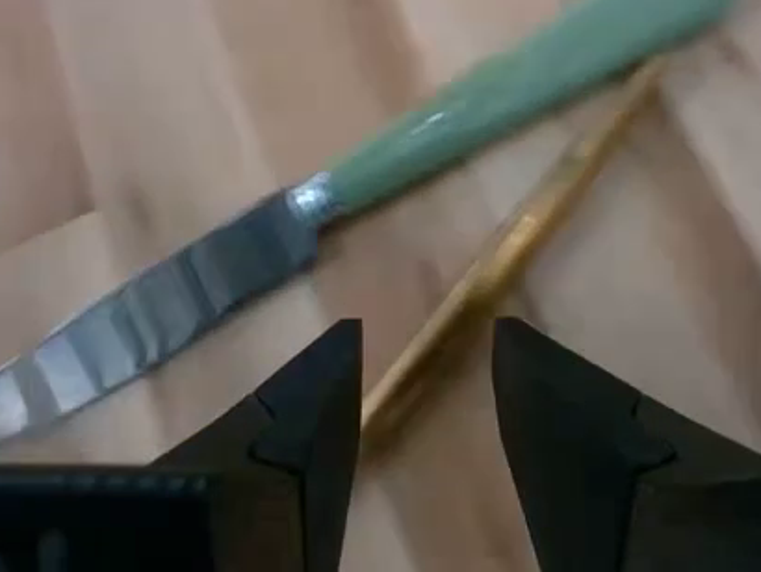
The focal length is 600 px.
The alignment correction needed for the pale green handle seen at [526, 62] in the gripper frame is 2 cm to the right and 5 cm up.
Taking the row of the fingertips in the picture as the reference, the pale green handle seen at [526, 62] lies above it.
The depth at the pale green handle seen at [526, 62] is 12 cm.
